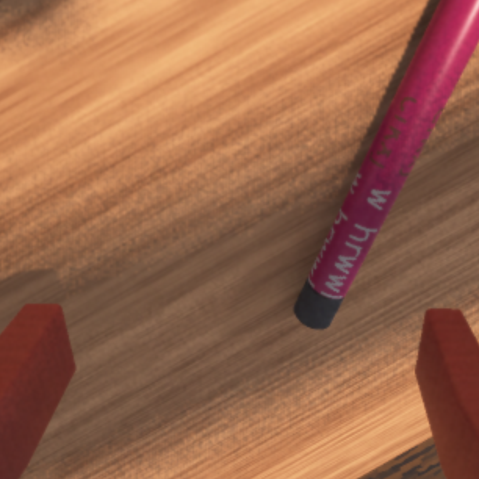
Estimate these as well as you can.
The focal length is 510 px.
The gripper's remaining advance to be level with the marker at 418,104 is 3.0 centimetres.
In tool coordinates, the vertical delta from the gripper's pointing axis to the marker at 418,104 is 5.3 centimetres up.
Compared with the jaws, the point at 335,437 is off to the right.
Seen from the wrist camera, the marker at 418,104 is offset from the fingertips by 4.5 centimetres right.
Looking down the gripper's axis, the fingertips are behind the point at 384,230 by 4.5 centimetres.
The TCP, moving up or down in the tool frame to center on the point at 384,230, needs to go 0.5 centimetres up.
Only counting the approach direction, the point at 335,437 is forward of the fingertip plane by 5.0 centimetres.
The left/right displacement of the point at 384,230 relative to the tool tip is 4.2 centimetres right.
